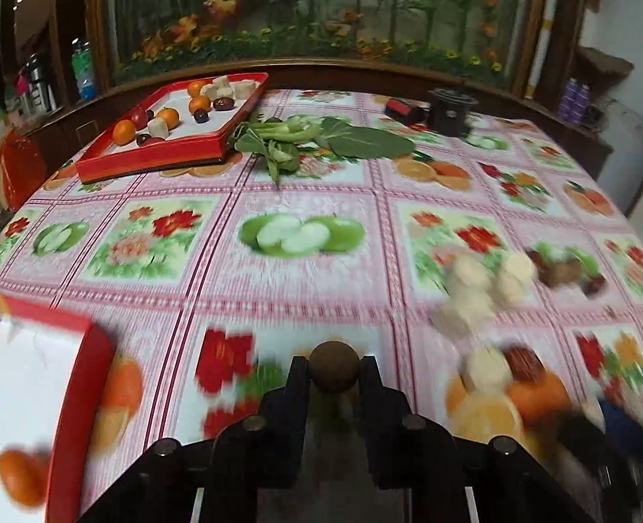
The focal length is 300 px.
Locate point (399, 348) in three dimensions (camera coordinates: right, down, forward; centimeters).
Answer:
(4.0, 4.5, 14.9)

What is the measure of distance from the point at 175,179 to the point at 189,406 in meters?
0.224

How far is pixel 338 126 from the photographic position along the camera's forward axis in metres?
0.333

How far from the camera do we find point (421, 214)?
232 mm

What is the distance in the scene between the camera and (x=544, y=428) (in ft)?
0.368

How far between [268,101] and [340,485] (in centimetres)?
48.4

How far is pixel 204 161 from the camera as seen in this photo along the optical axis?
27.6 cm

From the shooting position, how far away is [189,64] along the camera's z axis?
0.925 m

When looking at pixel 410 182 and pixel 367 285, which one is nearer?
pixel 367 285

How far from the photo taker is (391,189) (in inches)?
10.01

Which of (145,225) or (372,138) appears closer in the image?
(145,225)

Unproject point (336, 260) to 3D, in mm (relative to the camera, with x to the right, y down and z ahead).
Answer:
(9, -1, 191)

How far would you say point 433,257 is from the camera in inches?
7.79

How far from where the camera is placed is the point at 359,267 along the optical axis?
0.188 m

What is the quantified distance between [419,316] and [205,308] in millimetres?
123

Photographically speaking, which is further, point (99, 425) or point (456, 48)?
point (456, 48)

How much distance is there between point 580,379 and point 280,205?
252 mm

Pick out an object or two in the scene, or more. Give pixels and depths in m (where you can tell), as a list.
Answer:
- small brown round fruit (335,370): 0.107 m
- white floor (14,388)
